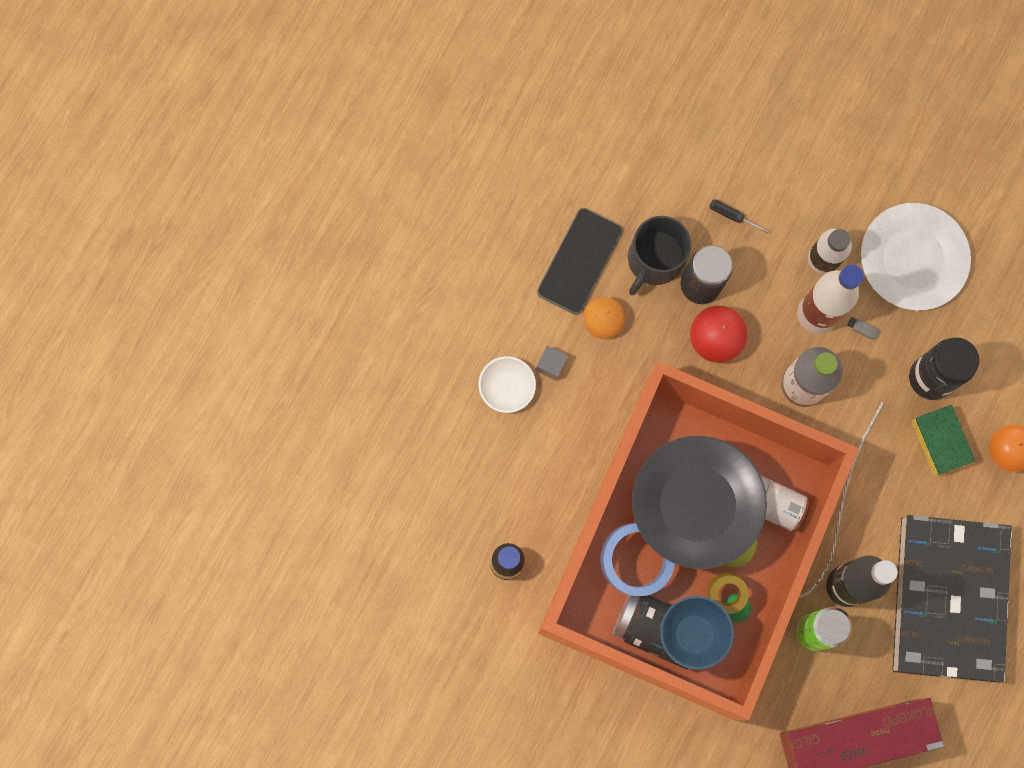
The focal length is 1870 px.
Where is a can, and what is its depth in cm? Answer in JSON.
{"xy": [824, 629], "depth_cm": 249.8}
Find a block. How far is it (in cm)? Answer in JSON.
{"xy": [551, 363], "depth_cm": 265.2}
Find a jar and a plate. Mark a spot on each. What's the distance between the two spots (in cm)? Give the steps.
Jar: at (944, 368), depth ≈ 256.4 cm
Plate: at (916, 256), depth ≈ 273.4 cm
Difference in the image plane ≈ 16.5 cm
Depth difference = 273.4 - 256.4 = 17.0 cm
Total distance = √(difference in the image plane² + depth difference²) = √(16.5² + 17.0²) = 23.7 cm
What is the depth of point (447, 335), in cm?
268.8
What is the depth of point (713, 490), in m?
2.570
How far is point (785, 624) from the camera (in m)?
2.511
